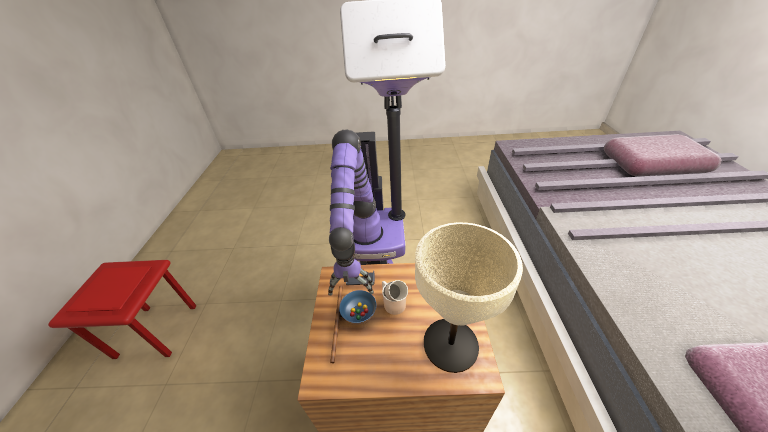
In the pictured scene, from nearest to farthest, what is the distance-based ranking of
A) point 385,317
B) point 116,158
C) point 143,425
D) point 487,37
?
point 385,317, point 143,425, point 116,158, point 487,37

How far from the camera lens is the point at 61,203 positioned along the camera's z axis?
2.039m

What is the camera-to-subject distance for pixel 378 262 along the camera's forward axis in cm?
186.2

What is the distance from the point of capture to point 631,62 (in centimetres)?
338.3

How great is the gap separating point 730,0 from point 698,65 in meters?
0.468

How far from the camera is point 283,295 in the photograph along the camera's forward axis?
87.03 inches

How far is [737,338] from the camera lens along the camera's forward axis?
1.138 metres

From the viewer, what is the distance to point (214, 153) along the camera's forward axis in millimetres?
3863

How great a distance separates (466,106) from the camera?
12.128ft

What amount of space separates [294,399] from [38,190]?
81.75 inches

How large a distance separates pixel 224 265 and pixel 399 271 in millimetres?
1797

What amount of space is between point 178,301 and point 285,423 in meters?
1.263

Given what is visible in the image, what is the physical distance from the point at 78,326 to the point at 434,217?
2453 mm

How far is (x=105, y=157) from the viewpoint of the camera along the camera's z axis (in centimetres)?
237.3

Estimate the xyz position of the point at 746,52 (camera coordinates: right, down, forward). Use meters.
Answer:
(2.775, -1.251, 2.307)

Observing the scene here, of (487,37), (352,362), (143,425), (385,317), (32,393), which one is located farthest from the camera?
(487,37)

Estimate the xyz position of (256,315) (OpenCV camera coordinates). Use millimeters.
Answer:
(-887, 692, 2096)

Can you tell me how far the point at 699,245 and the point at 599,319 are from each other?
0.719 m

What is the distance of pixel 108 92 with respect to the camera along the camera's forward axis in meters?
2.426

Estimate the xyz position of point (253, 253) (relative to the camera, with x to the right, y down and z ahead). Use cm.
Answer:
(-110.4, 31.7, 254.9)

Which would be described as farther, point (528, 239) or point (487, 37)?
point (487, 37)

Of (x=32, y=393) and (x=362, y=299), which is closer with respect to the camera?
(x=362, y=299)

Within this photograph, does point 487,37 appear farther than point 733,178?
Yes
